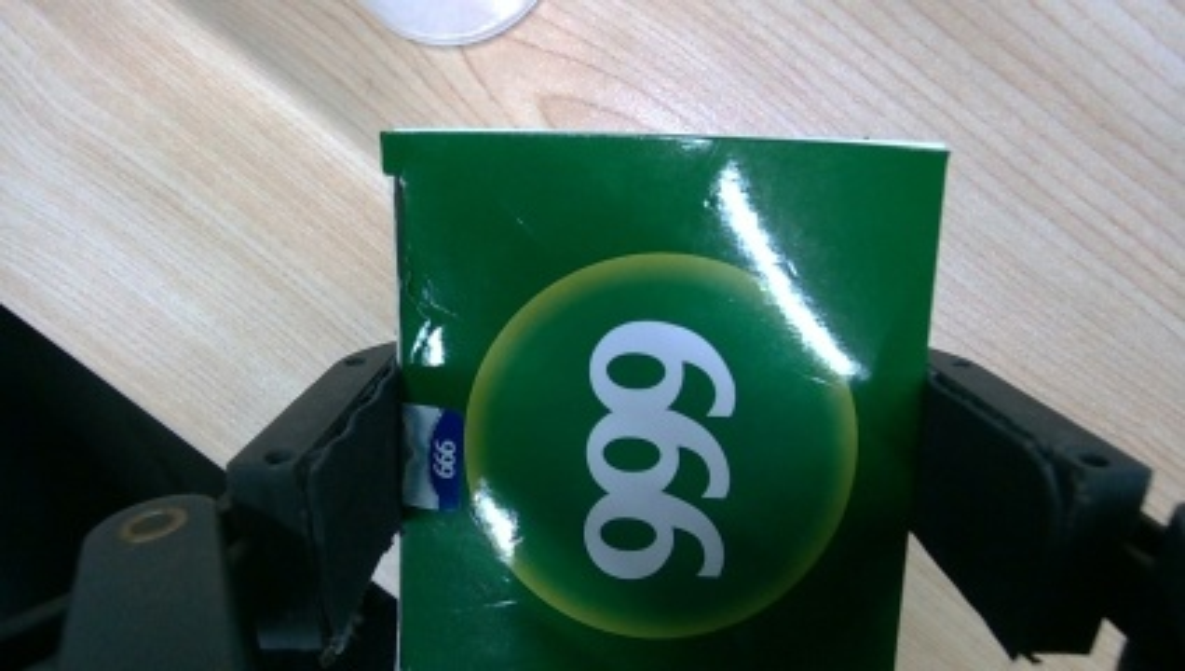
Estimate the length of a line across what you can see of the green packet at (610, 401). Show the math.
True size: about 6.9 cm
Edge pixels: (406, 401), (918, 401)
Apparent size = 918 - 406 = 512 px
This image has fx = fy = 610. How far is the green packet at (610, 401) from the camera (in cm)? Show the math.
Depth = focal length * true size / apparent size = 610 * 6.9 / 512 = 8.2 cm
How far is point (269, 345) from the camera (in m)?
0.164
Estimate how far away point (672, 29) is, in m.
0.150
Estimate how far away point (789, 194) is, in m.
0.077
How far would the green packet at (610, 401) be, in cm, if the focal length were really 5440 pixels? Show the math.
Depth = focal length * true size / apparent size = 5440 * 6.9 / 512 = 73.3 cm
